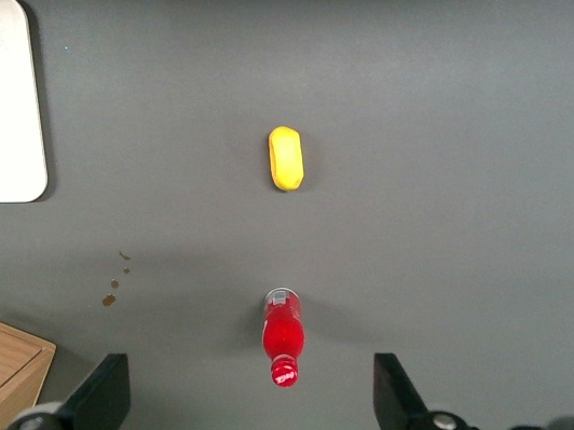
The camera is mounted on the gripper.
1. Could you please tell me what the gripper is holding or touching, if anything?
The gripper does not appear to be holding or touching anything.
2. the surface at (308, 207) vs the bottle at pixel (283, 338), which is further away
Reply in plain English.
the surface at (308, 207)
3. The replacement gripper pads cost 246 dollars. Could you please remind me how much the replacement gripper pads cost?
The replacement gripper pads cost 246 dollars.
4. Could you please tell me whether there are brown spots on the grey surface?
Yes, there are a few brown spots on the left side of the surface.
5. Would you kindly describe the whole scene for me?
A grey surface is seen from above, with a rounded yellow object near the upper middle and a red bottle lying below it. A white object with rounded corners is partly visible at the upper left, and part of a wooden item is at the lower left, with a few brown spots above it. Dark gripper fingers reach in from the bottom edge.
